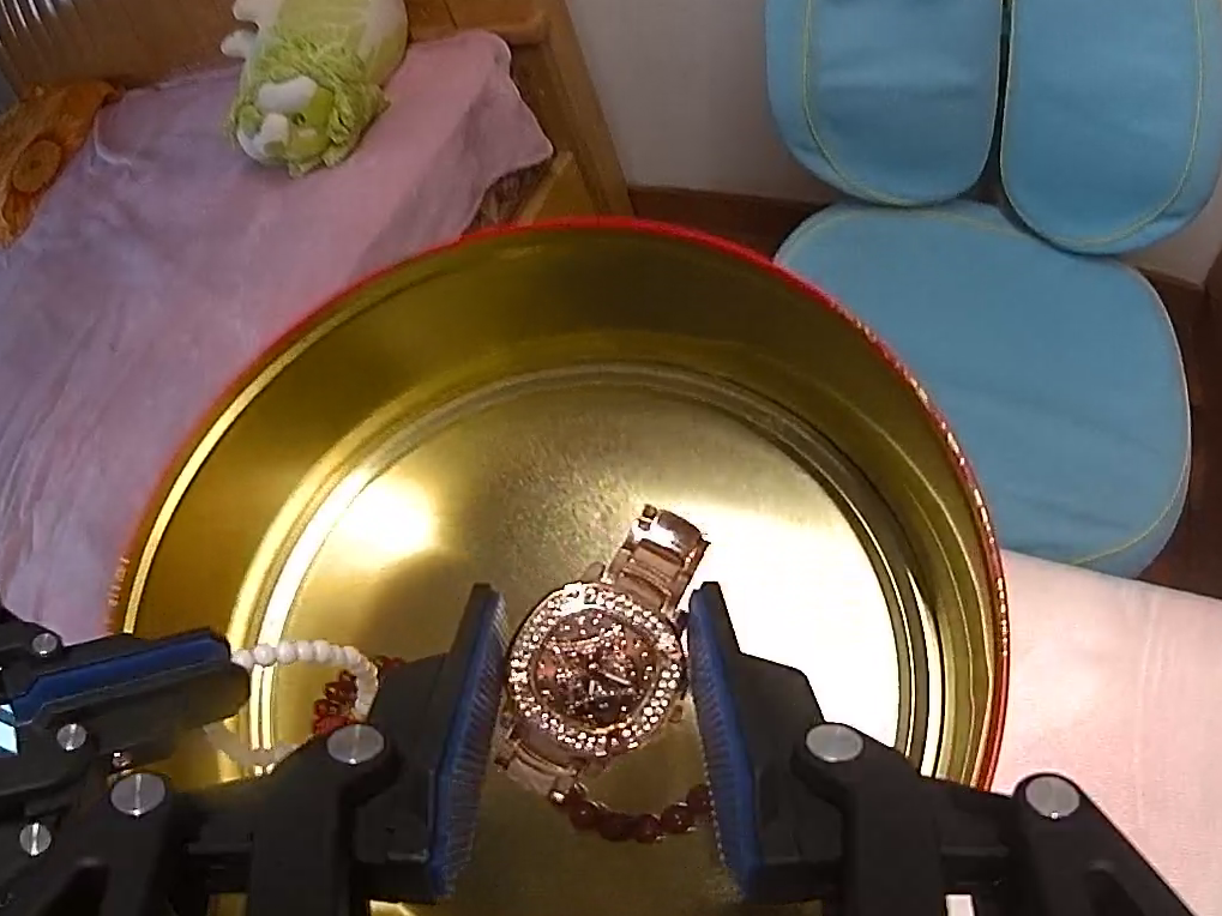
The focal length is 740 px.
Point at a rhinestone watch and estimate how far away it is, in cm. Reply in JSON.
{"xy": [596, 662], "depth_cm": 12.2}
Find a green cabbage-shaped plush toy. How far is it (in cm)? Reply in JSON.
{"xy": [324, 46], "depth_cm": 73.0}
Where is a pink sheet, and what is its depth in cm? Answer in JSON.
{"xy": [50, 371], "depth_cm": 83.2}
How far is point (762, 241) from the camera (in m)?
1.288
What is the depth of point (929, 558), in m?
0.208
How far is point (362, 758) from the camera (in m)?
0.074
